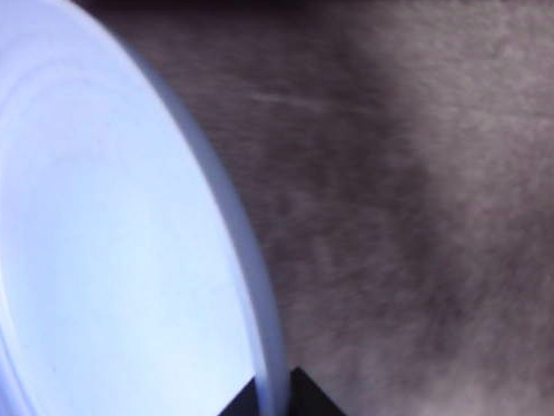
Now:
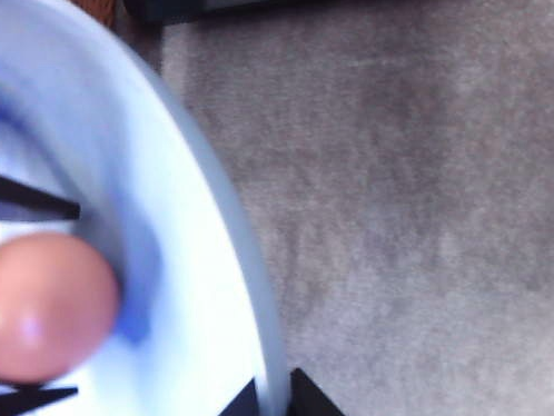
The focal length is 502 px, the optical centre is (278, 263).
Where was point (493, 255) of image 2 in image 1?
[428, 392]
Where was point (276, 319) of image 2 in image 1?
moved
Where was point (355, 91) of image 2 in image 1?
[258, 137]
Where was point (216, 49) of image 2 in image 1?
hidden
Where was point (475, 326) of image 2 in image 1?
out of view
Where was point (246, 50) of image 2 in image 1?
hidden
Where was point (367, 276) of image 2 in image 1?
hidden
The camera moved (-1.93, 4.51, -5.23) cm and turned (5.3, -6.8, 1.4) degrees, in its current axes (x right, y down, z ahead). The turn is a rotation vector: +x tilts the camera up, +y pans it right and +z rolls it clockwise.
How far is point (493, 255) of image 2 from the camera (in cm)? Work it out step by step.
Same point in image 1: (428, 392)
Lens distortion: small
Without the rotation = (428, 392) rotated by (-5.3, 6.8, -1.4) degrees = (505, 445)
Shift in y = 445 - 255 = 190 px
Pixels from centre = 445 - 263 = 182 px
Depth = (focal length * move down - pixels from centre * move ahead) / shift = (502 * 4.51 - 182 * (-5.23)) / 190 = (2264.02 - (-951.86)) / 190 = 3215.88 / 190 = 16.9 cm
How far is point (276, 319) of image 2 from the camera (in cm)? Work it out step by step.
Same point in image 1: it moved, so can't triangulate
Depth by eye ≈ 9.5 cm
